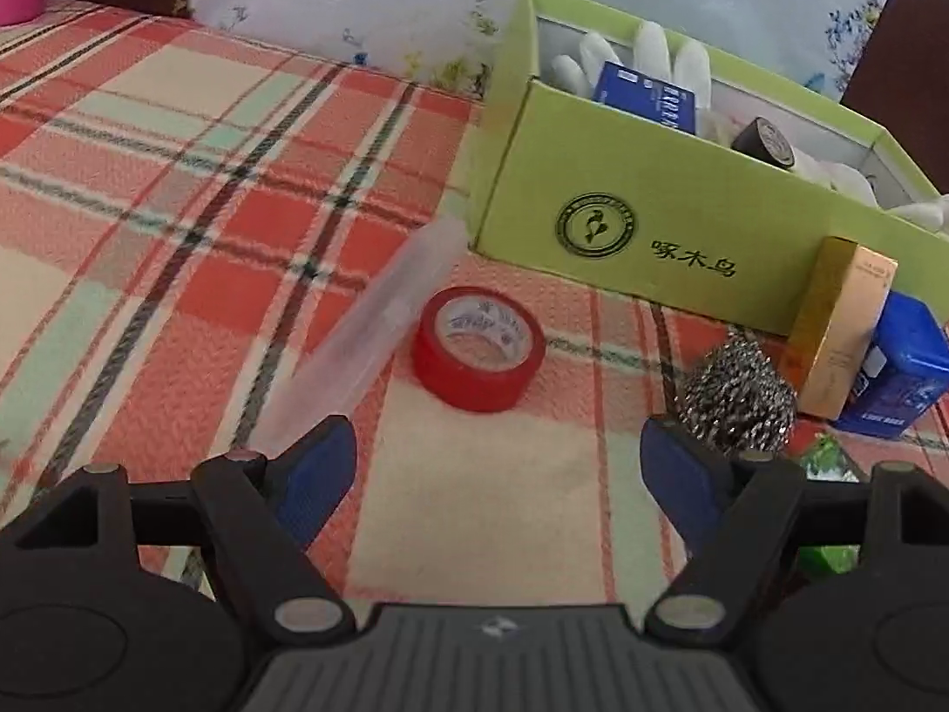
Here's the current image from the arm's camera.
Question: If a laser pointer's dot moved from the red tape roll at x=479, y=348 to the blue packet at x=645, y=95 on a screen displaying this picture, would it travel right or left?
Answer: right

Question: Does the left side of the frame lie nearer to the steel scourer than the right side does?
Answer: no

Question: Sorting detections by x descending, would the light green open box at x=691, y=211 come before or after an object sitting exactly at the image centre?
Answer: before

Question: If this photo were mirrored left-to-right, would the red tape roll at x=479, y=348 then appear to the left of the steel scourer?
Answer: no

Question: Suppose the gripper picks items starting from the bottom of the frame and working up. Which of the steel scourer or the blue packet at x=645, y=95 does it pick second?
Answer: the blue packet

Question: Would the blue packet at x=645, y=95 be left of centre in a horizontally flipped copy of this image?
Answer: yes

